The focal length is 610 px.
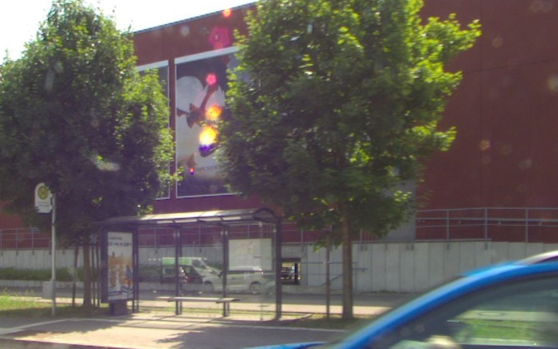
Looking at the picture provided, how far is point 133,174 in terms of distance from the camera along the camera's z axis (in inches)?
615

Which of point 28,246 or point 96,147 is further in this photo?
point 28,246

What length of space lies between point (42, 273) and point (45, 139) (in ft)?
51.2

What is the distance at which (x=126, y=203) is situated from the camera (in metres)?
15.8

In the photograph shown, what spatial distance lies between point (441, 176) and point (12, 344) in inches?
704

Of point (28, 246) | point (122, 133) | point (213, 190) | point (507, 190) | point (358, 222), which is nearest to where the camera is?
point (358, 222)

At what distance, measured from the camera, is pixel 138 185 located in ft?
55.9

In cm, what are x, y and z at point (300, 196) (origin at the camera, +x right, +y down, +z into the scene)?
(40, 44, 1318)

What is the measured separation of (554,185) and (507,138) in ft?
7.23

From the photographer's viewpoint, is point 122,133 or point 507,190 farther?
point 507,190

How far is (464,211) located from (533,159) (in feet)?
9.03

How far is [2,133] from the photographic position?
14500 mm

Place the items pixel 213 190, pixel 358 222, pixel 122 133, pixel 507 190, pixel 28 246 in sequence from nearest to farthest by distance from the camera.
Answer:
pixel 358 222, pixel 122 133, pixel 507 190, pixel 213 190, pixel 28 246

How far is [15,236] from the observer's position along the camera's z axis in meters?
32.8

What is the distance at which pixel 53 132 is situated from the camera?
15264 millimetres

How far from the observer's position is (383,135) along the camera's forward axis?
13498 mm

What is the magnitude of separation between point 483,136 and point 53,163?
15.9 m

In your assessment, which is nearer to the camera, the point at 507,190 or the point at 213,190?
the point at 507,190

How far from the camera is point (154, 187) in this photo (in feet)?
57.0

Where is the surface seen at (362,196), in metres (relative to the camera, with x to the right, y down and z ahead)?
(1.70, 0.48, 13.65)

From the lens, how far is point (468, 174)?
80.3 feet

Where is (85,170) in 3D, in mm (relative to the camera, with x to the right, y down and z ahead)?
(-5031, -160, 15545)

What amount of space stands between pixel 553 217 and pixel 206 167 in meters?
13.9
